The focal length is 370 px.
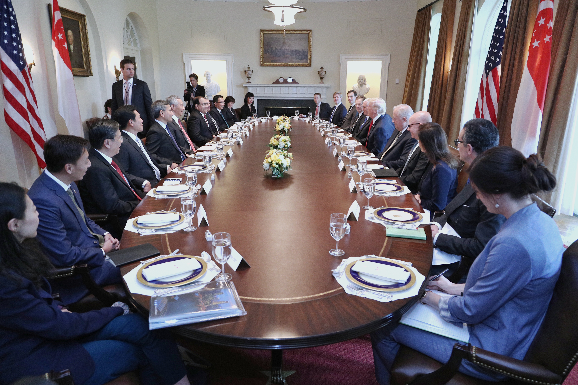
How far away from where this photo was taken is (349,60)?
10.3m

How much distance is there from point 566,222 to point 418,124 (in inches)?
92.0

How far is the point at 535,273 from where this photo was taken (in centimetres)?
120

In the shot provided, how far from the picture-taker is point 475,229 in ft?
6.63

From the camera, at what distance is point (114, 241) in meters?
2.27

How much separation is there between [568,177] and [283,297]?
14.8 ft

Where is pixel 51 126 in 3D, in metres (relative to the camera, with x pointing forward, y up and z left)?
(5.33, 0.94, 3.40)

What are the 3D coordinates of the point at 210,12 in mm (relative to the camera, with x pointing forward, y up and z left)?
(10031, 4871, 2111)

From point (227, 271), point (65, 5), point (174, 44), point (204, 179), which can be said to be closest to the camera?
point (227, 271)

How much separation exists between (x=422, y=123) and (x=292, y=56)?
26.2 feet

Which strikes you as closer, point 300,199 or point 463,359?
point 463,359

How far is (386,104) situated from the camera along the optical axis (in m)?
10.7

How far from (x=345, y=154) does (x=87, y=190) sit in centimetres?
232

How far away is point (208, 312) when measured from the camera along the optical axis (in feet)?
3.84

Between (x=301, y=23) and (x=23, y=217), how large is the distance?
10135 mm

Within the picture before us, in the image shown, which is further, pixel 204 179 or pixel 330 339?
pixel 204 179

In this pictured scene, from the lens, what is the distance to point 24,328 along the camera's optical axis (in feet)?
3.74

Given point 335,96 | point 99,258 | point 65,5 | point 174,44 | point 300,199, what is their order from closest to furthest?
point 99,258 → point 300,199 → point 65,5 → point 335,96 → point 174,44

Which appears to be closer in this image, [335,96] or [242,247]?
[242,247]

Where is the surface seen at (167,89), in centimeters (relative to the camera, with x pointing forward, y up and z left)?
(1048, 292, 344)

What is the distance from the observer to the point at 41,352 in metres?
1.18

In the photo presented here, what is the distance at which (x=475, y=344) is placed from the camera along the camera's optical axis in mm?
1313

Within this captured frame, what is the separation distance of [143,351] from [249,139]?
3.90 meters
